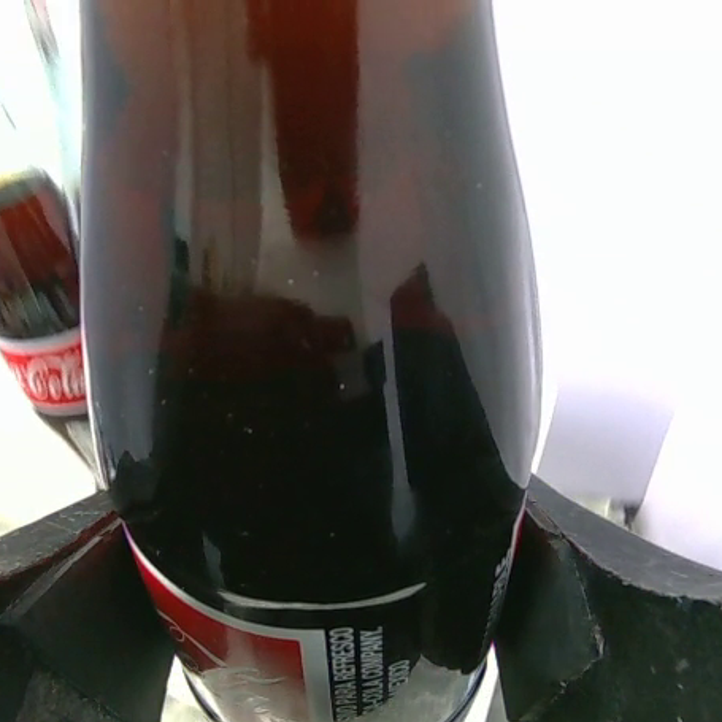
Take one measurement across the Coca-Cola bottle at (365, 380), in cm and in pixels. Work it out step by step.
Real span ≈ 6.0 cm
Edges: (89, 380), (538, 380)
Apparent span = 538 - 89 = 449 px
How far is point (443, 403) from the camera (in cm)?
7.4
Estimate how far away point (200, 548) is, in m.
0.079
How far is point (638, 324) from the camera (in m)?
0.549
